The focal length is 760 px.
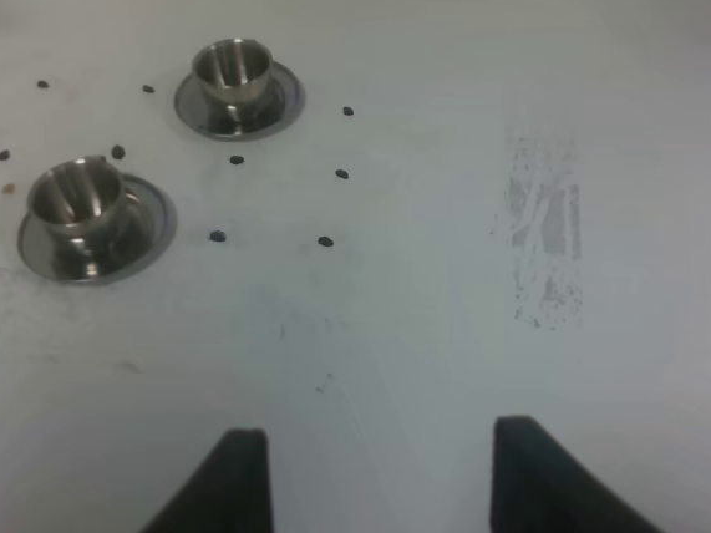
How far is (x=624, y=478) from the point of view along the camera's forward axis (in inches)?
14.92

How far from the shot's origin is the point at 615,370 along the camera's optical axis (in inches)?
16.49

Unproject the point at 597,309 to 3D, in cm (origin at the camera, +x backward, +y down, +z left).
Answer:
(-44.6, 2.5, -14.1)

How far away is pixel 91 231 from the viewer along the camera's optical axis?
447 millimetres

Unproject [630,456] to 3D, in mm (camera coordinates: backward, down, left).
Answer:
(-387, 96, -139)

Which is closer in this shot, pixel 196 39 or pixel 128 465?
pixel 128 465

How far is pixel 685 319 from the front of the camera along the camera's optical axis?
1.445 feet

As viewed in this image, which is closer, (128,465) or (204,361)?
(128,465)

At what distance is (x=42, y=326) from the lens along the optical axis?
44.0 centimetres

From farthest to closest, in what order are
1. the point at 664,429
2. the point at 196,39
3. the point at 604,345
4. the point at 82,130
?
the point at 196,39 → the point at 82,130 → the point at 604,345 → the point at 664,429

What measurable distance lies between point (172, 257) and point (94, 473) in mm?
145

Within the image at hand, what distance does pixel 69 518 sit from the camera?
36.6 centimetres

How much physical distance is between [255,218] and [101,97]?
0.181m

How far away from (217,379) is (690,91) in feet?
1.354

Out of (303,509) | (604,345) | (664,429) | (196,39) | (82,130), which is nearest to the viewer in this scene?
(303,509)

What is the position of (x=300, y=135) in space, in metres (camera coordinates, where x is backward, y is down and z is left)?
(-0.549, -0.095, 0.040)

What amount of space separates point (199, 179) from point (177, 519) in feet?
1.472

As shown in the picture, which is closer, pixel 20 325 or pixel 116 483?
pixel 116 483

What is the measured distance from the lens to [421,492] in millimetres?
374

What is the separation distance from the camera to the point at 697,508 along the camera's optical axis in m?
0.369

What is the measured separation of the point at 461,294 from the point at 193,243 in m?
0.171

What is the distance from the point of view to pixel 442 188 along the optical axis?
0.512m

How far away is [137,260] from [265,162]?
0.390 ft
